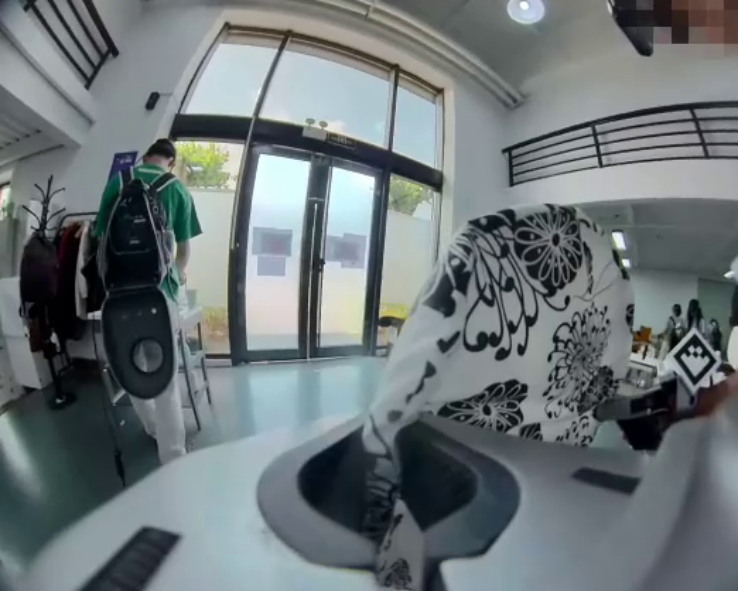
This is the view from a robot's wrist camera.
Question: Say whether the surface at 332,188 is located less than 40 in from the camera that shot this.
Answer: Nope.

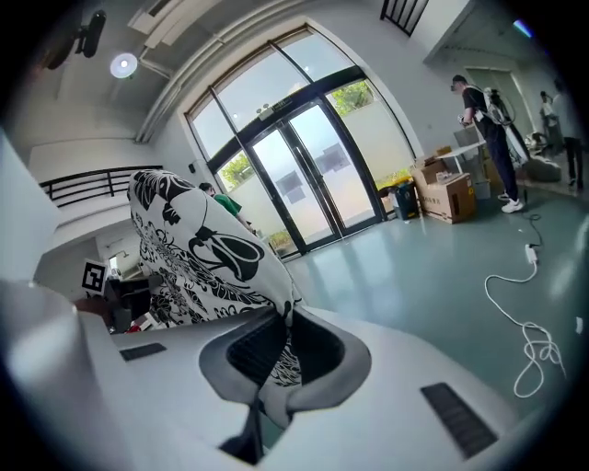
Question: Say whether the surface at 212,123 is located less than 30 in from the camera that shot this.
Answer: Nope.

